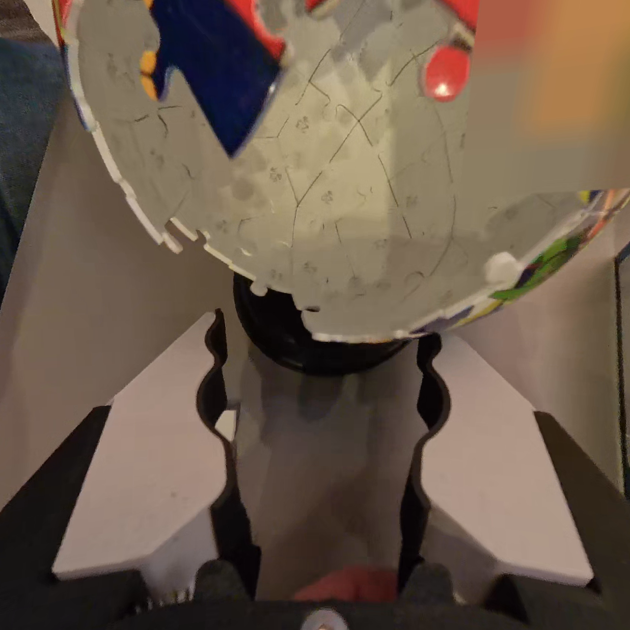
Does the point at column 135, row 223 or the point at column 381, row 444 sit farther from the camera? That would be the point at column 135, row 223.
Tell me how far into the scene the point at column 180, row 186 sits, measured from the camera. It's roughly 3.3 inches from the lens.
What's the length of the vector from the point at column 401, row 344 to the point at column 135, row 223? Best guess: 5.9 inches.
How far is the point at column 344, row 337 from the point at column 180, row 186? Approximately 1.7 inches.
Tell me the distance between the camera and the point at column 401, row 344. About 6.4 inches from the camera.
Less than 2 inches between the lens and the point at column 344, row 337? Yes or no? no
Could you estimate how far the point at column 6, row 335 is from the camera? 8.2 inches, roughly.
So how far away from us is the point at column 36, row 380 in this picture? Somewhere near 7.7 inches.
